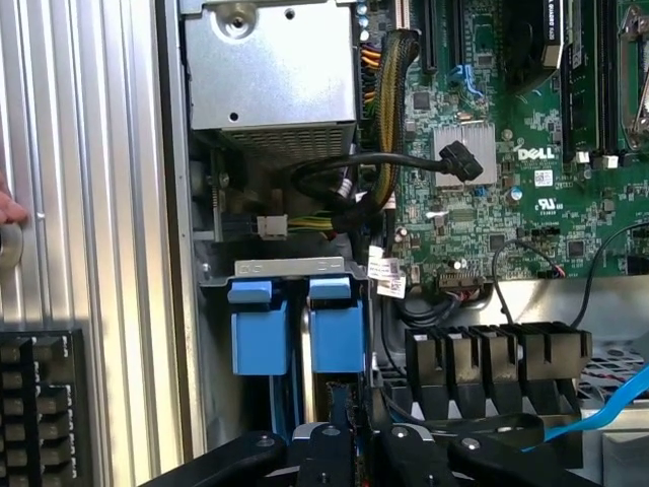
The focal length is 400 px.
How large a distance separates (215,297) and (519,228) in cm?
23.3

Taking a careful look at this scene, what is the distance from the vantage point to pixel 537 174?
0.293 m

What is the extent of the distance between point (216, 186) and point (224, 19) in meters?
0.065

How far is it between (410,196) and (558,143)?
0.381 ft

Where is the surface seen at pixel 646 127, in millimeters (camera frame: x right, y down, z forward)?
(233, -87, 286)

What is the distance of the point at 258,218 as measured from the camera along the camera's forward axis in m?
0.210

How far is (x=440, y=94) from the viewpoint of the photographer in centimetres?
29.3

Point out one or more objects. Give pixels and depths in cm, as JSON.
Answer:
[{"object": "green motherboard", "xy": [507, 182], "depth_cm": 29.3}, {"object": "disk", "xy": [337, 341], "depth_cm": 16.3}]

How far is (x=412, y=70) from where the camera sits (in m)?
0.292

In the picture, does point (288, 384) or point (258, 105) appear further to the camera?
point (288, 384)

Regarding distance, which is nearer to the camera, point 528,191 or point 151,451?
point 528,191

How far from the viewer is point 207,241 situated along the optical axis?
0.543 feet

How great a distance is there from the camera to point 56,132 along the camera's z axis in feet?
1.059

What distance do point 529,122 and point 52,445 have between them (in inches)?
17.00

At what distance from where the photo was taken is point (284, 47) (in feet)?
0.488

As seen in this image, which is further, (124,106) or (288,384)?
(124,106)

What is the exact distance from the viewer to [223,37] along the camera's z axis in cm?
14.9

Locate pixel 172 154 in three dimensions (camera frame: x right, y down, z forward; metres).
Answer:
(-0.056, -0.035, 0.149)
